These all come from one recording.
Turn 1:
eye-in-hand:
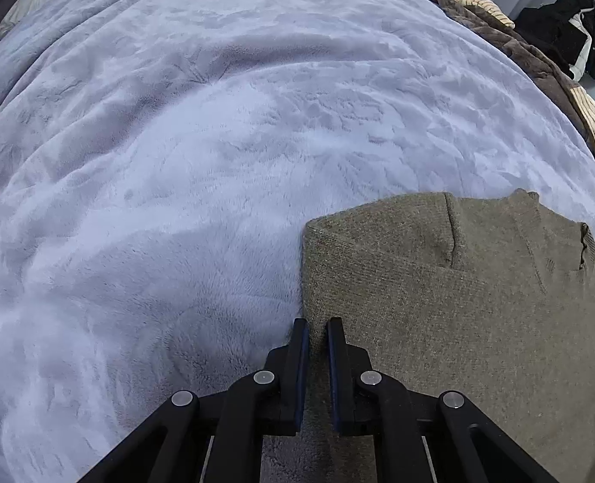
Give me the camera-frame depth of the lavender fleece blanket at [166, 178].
14.3 centimeters.

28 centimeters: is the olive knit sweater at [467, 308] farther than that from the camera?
No.

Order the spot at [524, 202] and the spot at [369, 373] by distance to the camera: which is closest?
The spot at [369, 373].

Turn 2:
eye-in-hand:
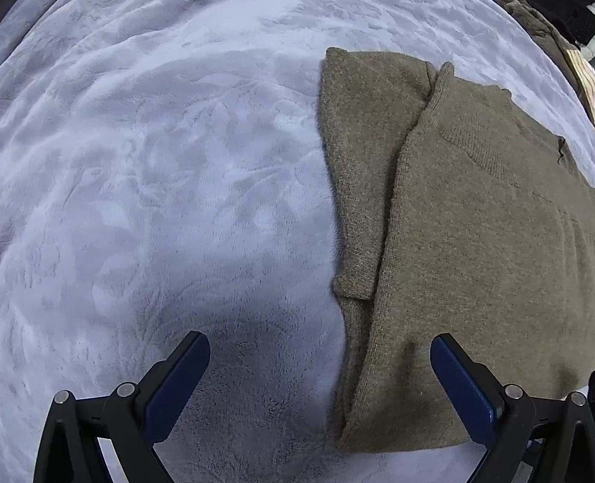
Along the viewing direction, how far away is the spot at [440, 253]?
14.2 centimeters.

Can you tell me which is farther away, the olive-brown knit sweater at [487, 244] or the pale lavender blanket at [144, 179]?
The olive-brown knit sweater.

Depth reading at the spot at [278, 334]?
12.6 centimeters.

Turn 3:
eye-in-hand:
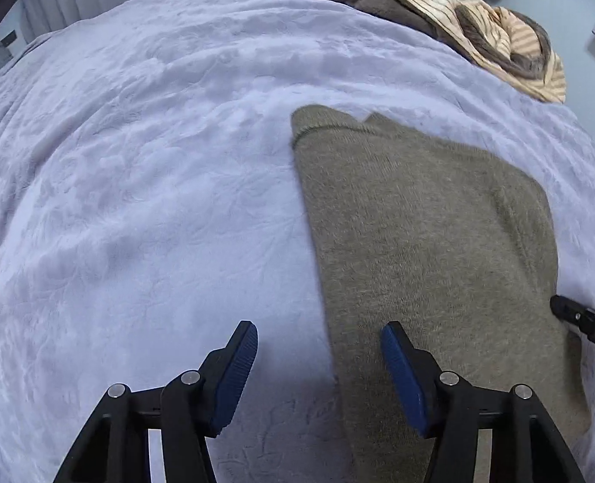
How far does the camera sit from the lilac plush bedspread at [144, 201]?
18.7 centimeters.

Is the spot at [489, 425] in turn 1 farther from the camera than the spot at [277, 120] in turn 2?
No.

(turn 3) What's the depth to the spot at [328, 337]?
15.3 centimeters.

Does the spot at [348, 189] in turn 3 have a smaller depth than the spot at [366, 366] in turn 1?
No.

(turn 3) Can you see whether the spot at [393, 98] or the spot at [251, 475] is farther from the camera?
The spot at [393, 98].

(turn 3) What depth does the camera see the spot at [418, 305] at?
12.6 centimeters.

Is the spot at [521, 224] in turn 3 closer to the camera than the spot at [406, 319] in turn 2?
No.

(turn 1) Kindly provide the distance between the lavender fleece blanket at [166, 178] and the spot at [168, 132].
4.9 centimeters.

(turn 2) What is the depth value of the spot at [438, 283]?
13.8 centimeters.

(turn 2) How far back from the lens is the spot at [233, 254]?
13.0 centimeters.

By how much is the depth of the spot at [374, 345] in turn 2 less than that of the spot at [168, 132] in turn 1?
3.9 centimeters.

